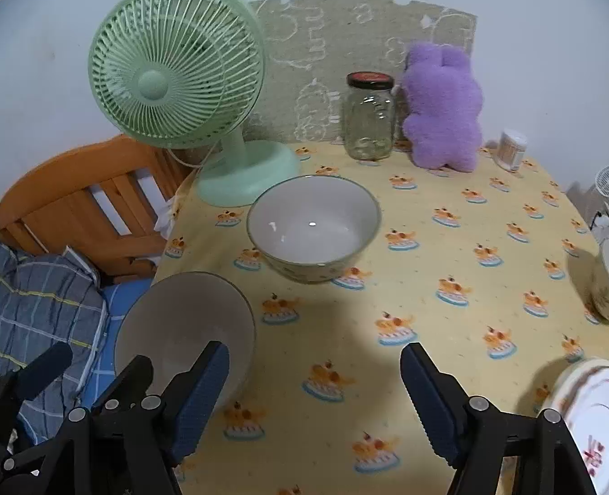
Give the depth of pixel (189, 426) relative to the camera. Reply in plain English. Around 2.7 inches.
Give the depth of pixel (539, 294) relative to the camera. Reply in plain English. Around 9.7 inches.
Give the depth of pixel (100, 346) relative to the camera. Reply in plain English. Around 22.3 inches.
